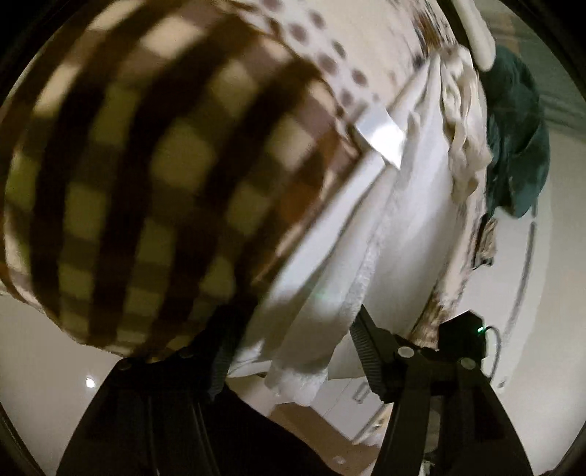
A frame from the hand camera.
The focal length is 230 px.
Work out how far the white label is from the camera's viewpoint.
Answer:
4.1in
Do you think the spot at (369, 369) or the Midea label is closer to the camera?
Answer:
Not in this picture
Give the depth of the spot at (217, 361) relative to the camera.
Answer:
2.7in
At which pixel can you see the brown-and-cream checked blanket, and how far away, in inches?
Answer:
(147, 176), 2.2in
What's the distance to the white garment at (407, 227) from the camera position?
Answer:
6.7in
